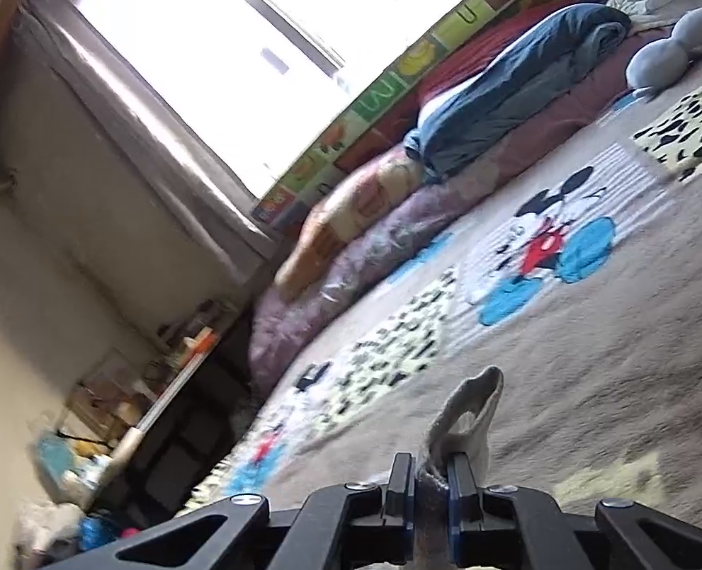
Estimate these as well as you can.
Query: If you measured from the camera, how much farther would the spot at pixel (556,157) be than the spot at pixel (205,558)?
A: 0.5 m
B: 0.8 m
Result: B
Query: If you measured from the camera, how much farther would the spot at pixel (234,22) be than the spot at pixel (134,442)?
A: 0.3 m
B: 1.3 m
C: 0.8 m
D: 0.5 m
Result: A
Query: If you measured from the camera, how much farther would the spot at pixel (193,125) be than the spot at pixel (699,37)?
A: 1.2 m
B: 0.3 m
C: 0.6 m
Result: A
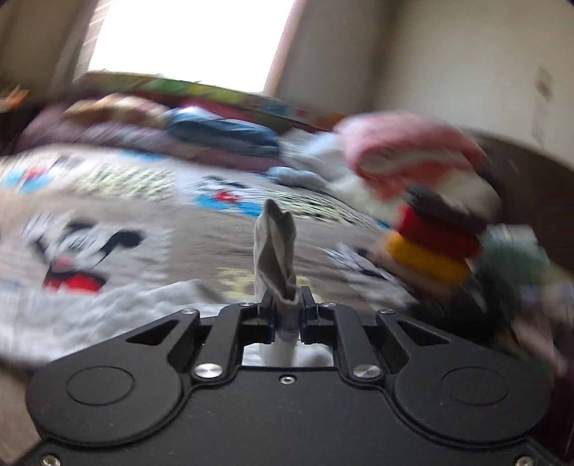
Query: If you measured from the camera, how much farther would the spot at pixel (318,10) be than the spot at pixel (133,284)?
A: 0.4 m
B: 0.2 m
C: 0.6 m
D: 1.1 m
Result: D
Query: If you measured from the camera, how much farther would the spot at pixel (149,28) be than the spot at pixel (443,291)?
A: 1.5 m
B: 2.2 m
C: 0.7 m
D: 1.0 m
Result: C
